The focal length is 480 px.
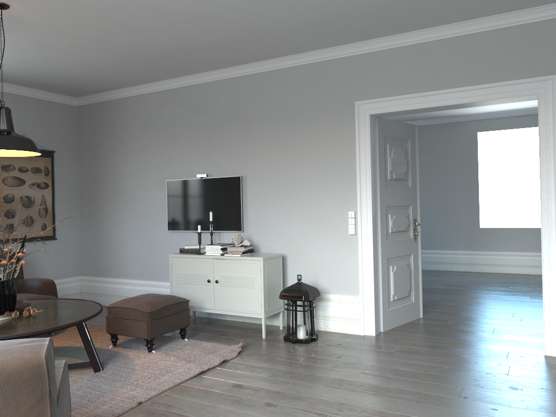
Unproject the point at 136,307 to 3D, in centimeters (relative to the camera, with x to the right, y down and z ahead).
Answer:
(-121, 86, 409)

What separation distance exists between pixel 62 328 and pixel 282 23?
2.84m

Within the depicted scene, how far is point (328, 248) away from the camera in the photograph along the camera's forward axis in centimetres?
473

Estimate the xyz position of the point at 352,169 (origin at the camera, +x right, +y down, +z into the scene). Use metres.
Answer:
(0.71, -0.35, 4.60)

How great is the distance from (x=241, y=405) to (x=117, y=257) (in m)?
3.70

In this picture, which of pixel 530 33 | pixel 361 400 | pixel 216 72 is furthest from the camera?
pixel 216 72

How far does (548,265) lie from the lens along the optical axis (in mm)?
3797

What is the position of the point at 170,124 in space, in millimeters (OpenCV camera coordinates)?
(-1270, -957, 5704)

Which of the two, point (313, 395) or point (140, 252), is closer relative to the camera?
point (313, 395)

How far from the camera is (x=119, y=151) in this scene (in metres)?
6.13

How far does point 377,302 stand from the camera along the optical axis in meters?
4.58

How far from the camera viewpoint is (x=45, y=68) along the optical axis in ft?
16.6

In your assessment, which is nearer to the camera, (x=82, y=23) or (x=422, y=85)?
(x=82, y=23)

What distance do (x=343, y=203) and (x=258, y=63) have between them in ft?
5.68

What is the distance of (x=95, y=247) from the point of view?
6.36 meters

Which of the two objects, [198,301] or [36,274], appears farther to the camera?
[36,274]

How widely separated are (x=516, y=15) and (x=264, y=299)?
10.5 ft

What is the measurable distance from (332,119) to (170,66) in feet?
5.98

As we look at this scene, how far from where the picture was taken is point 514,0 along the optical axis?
3633 mm

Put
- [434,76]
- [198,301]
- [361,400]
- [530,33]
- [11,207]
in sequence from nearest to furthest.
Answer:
[361,400], [530,33], [434,76], [198,301], [11,207]

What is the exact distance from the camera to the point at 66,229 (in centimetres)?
632

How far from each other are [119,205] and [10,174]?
1275 mm

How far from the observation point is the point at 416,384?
3266mm
